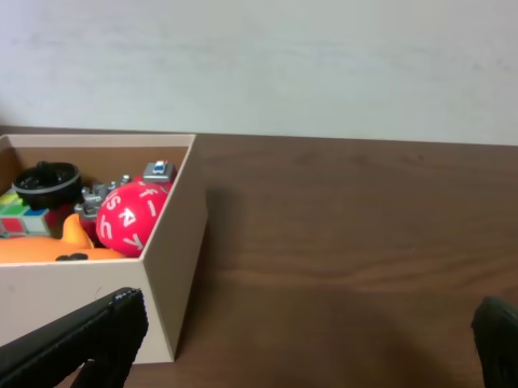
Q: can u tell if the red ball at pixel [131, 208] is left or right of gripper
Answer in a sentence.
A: Horizontally, the red ball at pixel [131, 208] is offset from the gripper to the left.
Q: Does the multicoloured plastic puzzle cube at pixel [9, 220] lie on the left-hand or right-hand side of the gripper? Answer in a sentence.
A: The multicoloured plastic puzzle cube at pixel [9, 220] lies to the gripper's left.
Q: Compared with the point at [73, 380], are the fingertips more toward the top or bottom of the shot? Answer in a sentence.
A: The fingertips are nearer the top of the shot than the point at [73, 380].
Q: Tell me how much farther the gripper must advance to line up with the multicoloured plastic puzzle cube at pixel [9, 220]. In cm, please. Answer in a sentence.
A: Along the tool axis, the multicoloured plastic puzzle cube at pixel [9, 220] sits beyond the tool tip by 19.3 cm.
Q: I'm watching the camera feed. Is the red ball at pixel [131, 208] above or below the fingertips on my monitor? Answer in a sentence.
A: In the 2D image, the red ball at pixel [131, 208] is above the fingertips.
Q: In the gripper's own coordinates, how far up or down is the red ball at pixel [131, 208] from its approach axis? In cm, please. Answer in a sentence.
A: The TCP, moving up or down in the end effector's frame to center on the red ball at pixel [131, 208], needs to go 5.3 cm down.
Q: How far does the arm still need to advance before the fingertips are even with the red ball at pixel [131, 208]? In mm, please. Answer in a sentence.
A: The remaining forward travel before the fingers are even with the red ball at pixel [131, 208] is 169 mm.
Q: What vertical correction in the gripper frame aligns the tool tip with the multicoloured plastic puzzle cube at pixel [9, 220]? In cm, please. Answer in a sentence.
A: The up/down move of the end effector in its own frame that lines it up with the multicoloured plastic puzzle cube at pixel [9, 220] is 7.7 cm down.
